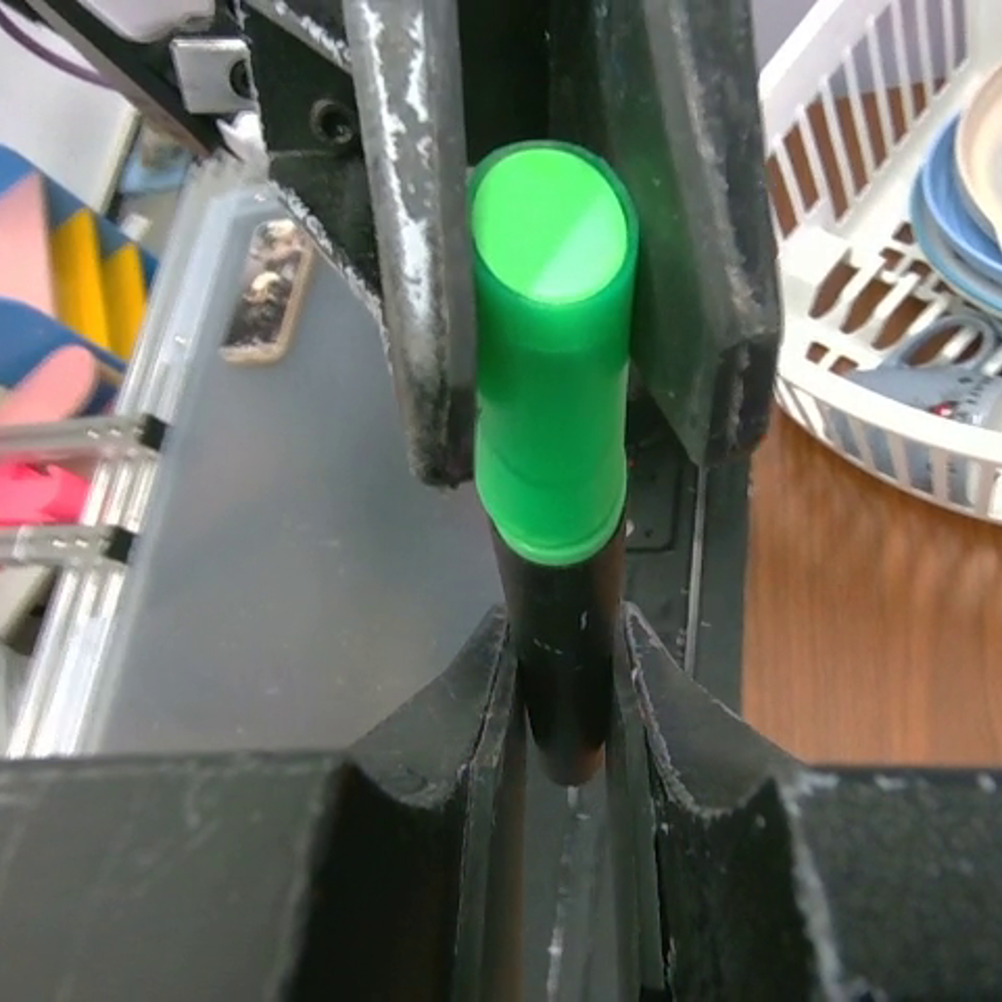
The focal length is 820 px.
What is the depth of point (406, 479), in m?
0.636
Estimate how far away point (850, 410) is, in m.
0.352
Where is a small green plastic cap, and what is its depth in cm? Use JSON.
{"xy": [552, 209], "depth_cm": 7.1}
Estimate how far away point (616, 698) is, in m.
0.099
